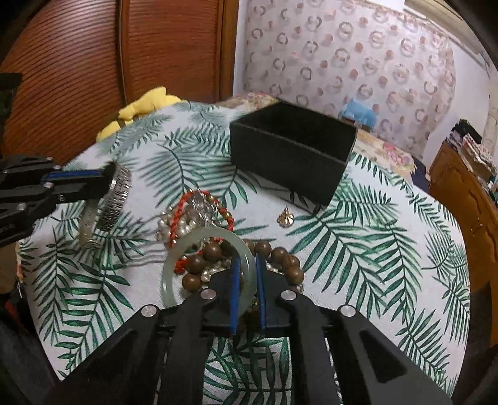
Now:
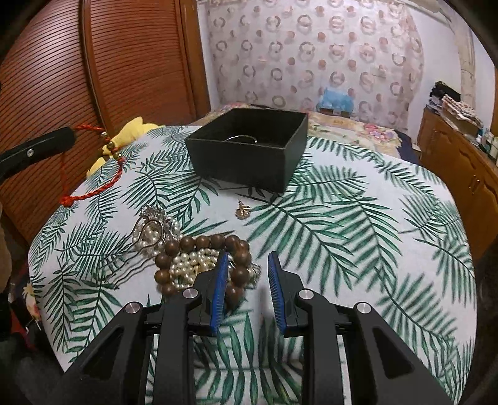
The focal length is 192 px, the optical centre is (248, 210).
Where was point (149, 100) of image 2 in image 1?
[175, 72]
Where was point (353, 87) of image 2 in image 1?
[379, 103]
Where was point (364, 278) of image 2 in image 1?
[390, 308]
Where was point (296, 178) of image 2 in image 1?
[338, 192]
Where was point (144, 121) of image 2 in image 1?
[167, 92]
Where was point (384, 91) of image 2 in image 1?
[408, 114]
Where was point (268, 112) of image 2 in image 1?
[315, 115]
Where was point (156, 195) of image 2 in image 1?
[183, 178]
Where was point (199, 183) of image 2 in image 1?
[235, 174]
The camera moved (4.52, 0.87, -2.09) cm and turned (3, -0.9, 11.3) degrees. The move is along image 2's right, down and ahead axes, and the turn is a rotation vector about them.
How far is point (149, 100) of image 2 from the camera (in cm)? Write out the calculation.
Match in image 1: (175, 72)
Lens distortion: too large to triangulate
Estimated depth ≈ 90.8 cm
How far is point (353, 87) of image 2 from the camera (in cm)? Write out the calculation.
Match in image 1: (379, 103)
Lens distortion: too large to triangulate
Estimated depth ≈ 141.7 cm
